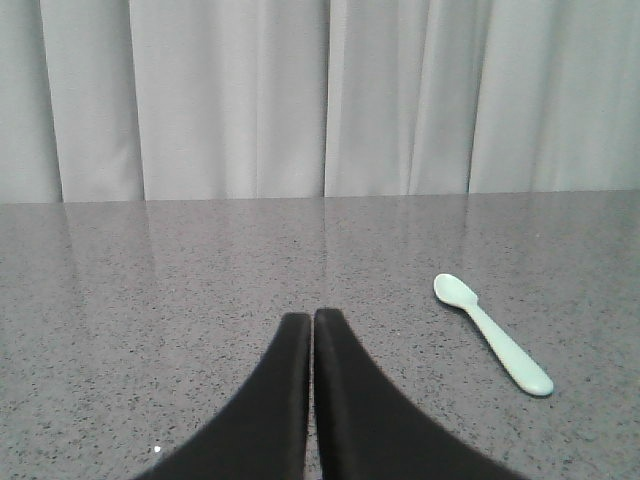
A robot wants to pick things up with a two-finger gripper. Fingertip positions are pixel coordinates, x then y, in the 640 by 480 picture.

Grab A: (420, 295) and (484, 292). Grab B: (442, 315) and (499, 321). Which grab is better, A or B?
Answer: B

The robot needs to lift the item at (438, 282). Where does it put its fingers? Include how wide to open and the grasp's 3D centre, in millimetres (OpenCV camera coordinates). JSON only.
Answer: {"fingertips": [[460, 331], [504, 326]], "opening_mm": 36, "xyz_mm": [133, 84, 378]}

